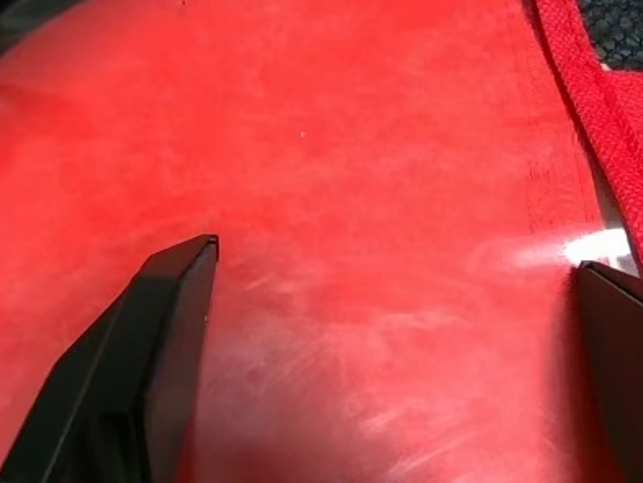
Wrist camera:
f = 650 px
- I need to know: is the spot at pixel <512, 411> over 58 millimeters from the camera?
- yep
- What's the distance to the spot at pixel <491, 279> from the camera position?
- 129 millimeters
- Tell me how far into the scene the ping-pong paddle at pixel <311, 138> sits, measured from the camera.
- 142 millimeters
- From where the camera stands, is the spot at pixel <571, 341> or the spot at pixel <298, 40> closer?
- the spot at pixel <571, 341>
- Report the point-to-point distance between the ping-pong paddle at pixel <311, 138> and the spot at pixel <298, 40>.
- 26 millimeters
